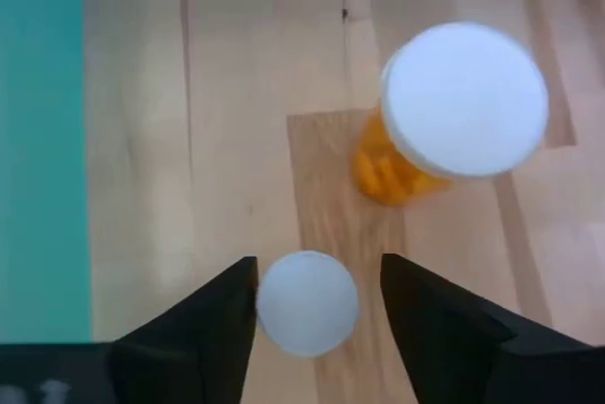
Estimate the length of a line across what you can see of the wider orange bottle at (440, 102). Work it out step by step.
Real size ~ 4.2 cm
Opposite edges: (419, 34), (464, 177)
Size in pixels = sqrt((464 - 419)**2 + (177 - 34)**2) = 150 px
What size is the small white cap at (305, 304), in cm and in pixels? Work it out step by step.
Real size ~ 2.5 cm
Opposite edges: (264, 331), (351, 274)
Size in pixels = sqrt((351 - 264)**2 + (331 - 274)**2) = 104 px
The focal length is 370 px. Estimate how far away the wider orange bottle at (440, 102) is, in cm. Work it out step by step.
Depth = focal length * real size / size in pixels = 370 * 4.2 / 150 = 10.4 cm
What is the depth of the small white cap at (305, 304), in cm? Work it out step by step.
Depth = focal length * real size / size in pixels = 370 * 2.5 / 104 = 8.9 cm
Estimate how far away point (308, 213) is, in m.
0.159
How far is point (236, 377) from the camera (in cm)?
8.2
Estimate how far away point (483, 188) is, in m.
0.165
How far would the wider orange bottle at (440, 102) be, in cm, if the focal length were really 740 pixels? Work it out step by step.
Depth = focal length * real size / size in pixels = 740 * 4.2 / 150 = 20.7 cm
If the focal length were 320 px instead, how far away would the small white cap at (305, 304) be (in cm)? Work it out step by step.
Depth = focal length * real size / size in pixels = 320 * 2.5 / 104 = 7.7 cm
